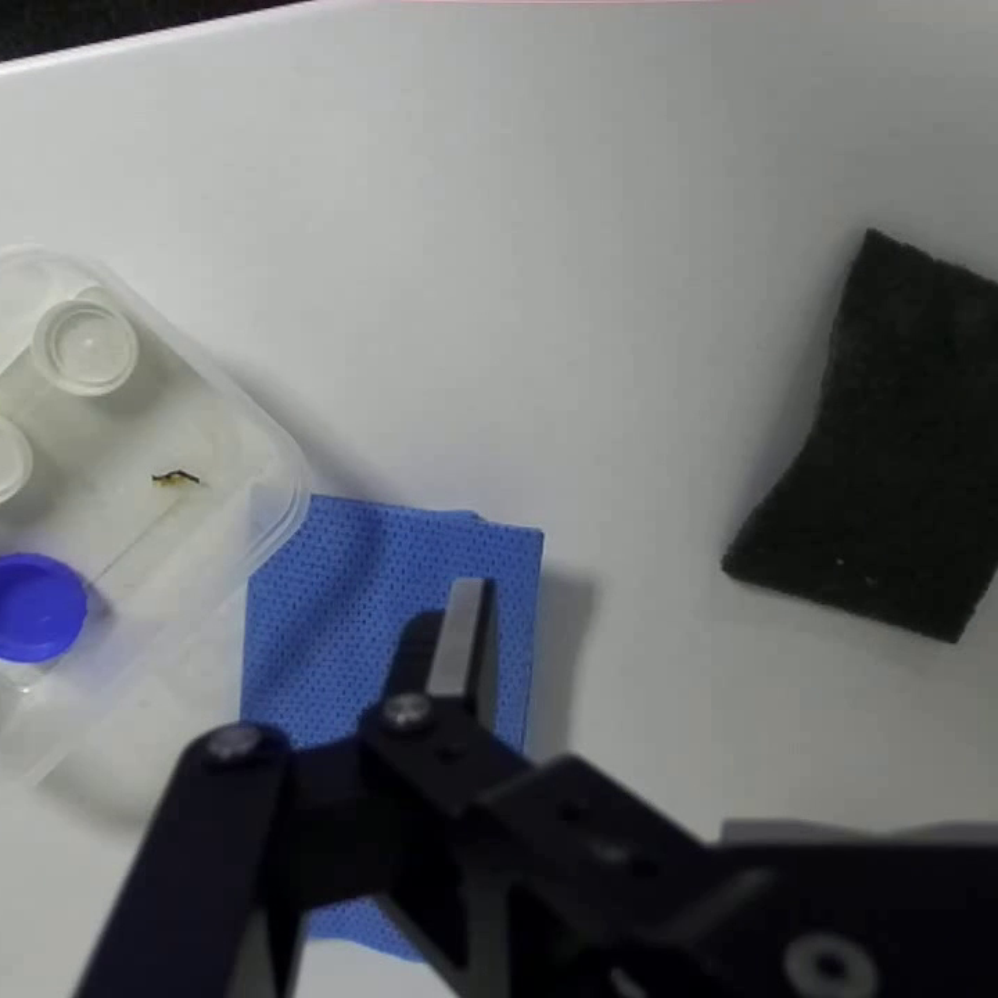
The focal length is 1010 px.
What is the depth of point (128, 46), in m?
0.319
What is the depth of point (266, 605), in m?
0.375
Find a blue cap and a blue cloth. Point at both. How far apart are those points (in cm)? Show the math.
Blue cap: pixel (20, 611), depth ≈ 36.5 cm
Blue cloth: pixel (359, 573), depth ≈ 36.6 cm
Difference in the image plane ≈ 12.3 cm
Depth difference = 36.6 - 36.5 = 0.1 cm
Total distance = √(difference in the image plane² + depth difference²) = √(12.3² + 0.1²) = 12.3 cm
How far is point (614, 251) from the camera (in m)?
0.362
